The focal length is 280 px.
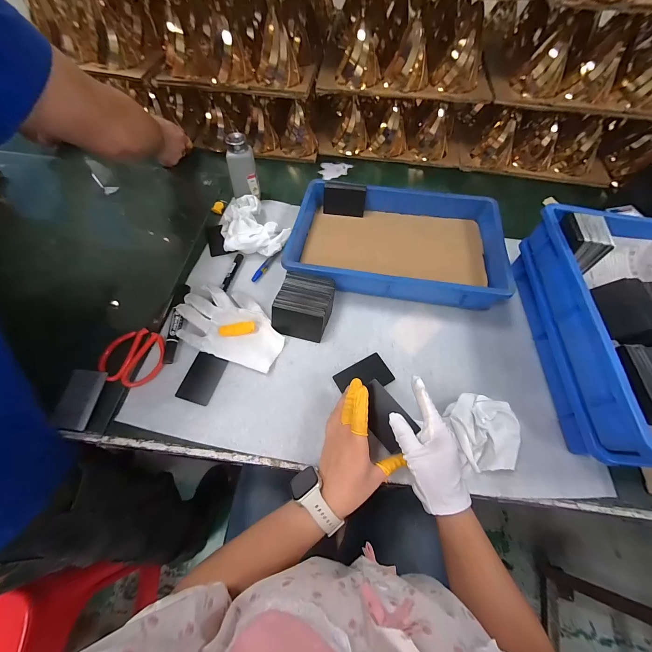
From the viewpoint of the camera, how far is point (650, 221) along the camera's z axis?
18.33 inches

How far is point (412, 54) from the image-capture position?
534mm

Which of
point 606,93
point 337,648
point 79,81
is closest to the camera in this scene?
point 337,648

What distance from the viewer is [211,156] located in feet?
2.243

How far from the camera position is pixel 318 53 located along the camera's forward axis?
65.8 cm

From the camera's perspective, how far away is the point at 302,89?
56.0cm

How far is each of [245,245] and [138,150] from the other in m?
0.199

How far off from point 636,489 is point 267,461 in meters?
0.484

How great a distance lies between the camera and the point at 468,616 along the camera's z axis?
0.817 feet

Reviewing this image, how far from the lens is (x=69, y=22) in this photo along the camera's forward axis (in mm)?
530

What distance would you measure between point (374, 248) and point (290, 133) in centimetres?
39.0

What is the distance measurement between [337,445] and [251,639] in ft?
0.584

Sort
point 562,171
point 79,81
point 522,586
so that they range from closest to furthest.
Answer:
point 79,81 < point 562,171 < point 522,586

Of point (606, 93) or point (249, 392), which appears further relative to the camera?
point (606, 93)

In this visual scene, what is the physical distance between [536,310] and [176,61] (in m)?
0.823

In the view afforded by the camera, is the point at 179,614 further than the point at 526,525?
No

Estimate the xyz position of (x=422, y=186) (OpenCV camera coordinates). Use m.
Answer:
(0.233, -0.339, 0.678)

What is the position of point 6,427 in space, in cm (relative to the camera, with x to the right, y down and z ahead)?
(-37.2, 11.9, 32.6)

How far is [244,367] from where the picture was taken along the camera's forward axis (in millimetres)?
438

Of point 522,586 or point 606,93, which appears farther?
point 522,586

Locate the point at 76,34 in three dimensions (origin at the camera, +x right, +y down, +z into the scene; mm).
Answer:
(-480, -560, 537)

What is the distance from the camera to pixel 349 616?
0.218 m

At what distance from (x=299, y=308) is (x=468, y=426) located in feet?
0.944
